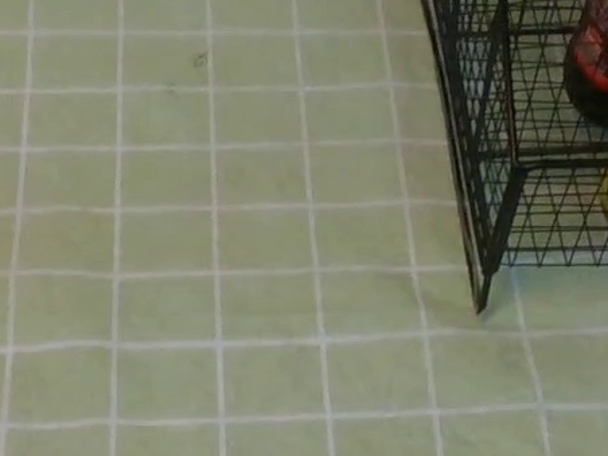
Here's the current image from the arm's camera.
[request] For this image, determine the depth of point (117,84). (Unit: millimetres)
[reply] About 648 mm from the camera.
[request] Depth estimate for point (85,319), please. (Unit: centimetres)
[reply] Somewhere near 56.4 cm.
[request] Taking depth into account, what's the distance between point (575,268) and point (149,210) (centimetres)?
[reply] Close to 20.9 cm.
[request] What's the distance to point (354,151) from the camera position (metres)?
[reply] Its depth is about 0.626 m.
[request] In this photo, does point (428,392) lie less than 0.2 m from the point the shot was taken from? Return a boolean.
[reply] false
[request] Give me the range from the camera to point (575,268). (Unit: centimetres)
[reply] Somewhere near 58.5 cm.
